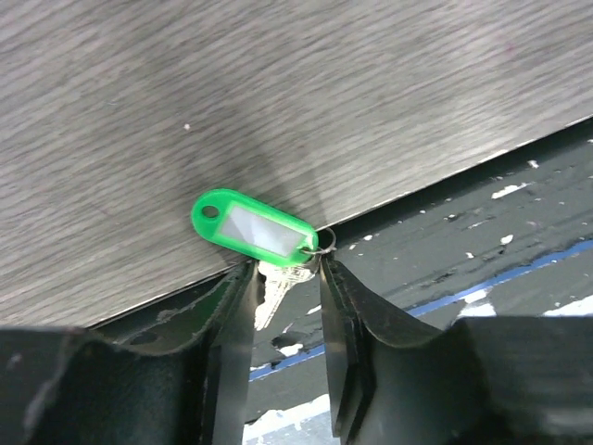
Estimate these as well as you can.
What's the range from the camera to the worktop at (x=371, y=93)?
9.9 cm.

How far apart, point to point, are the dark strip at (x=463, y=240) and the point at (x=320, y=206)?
6.2 cm.

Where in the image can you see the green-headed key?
(x=252, y=226)

